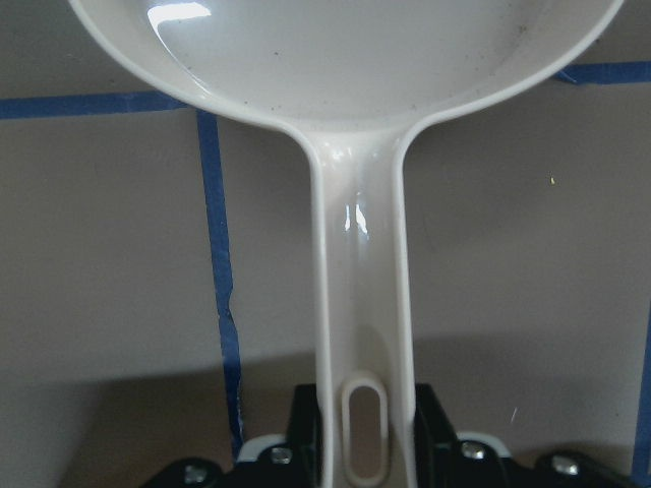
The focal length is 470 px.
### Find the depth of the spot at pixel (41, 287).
256 millimetres

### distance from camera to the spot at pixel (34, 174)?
243 millimetres

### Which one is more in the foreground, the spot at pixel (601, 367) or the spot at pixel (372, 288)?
the spot at pixel (372, 288)

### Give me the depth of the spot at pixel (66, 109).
235 millimetres

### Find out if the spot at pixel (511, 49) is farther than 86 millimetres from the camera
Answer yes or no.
yes

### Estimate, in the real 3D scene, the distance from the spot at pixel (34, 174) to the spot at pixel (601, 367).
319 millimetres

